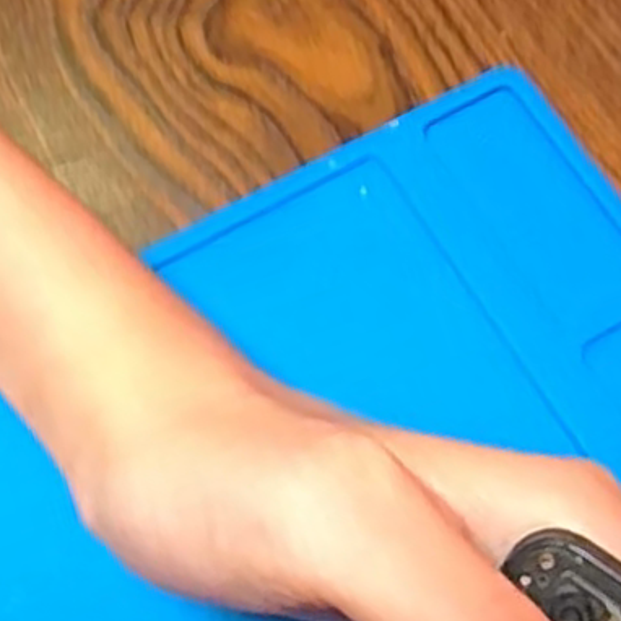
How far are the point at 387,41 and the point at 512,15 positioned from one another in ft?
0.107

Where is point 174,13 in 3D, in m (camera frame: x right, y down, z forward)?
(-0.035, -0.076, 0.278)

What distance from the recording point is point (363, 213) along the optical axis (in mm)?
252

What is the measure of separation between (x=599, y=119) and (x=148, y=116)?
0.109 metres

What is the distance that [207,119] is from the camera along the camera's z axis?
264mm

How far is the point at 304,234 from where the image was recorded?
25.1 centimetres

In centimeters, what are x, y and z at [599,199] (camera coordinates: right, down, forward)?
(6.6, -2.6, 25.1)

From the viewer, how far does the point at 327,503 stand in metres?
0.142

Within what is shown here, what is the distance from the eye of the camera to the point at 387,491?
0.143m

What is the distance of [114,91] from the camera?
0.882 feet

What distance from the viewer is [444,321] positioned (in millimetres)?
243

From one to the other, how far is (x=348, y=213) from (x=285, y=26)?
2.17 inches

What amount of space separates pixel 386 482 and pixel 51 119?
0.527 feet

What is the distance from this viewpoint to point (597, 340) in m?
0.237

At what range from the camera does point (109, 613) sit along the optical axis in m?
0.225

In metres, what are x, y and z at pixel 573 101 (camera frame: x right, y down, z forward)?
(0.063, -0.051, 0.263)
